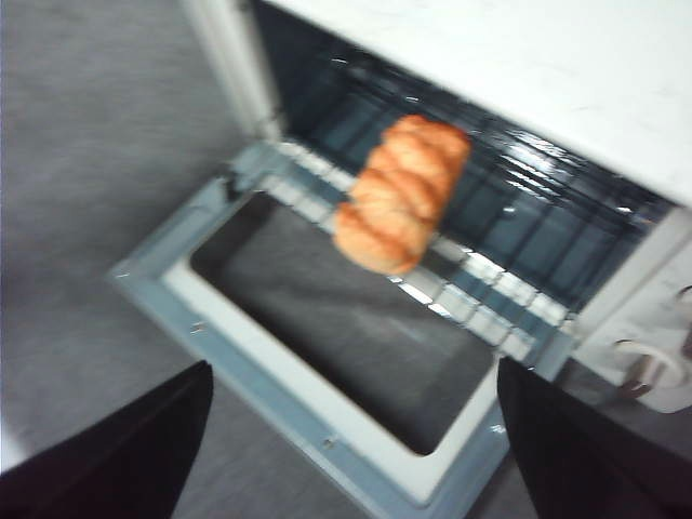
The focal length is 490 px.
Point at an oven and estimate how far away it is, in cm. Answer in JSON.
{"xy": [556, 260], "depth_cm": 36.7}
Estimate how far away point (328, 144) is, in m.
0.422
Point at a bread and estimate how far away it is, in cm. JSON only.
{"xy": [400, 194], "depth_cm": 27.9}
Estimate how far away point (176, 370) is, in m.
0.365
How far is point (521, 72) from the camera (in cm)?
20.1
